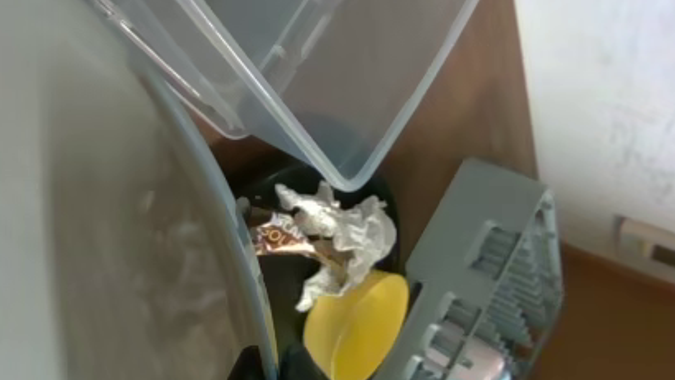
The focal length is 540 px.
From where the camera stands, is the spot at <142, 290> or the spot at <578, 86> closer? Answer in JSON.
Answer:
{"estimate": "spot at <142, 290>"}
distance camera the spot at <605, 254>
[mm] Answer in JSON.
Answer:
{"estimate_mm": 1083}
What is the Euclidean distance between the spot at <605, 254> and the spot at <283, 287>? [mm] Answer in JSON.
Answer:
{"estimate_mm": 850}
What's the z-distance of the spot at <283, 287> from the camera? [mm] Answer in JSON.
Answer:
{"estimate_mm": 441}
i need the depth for the spot at <532, 134>
[mm] Answer in JSON.
Answer:
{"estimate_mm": 849}
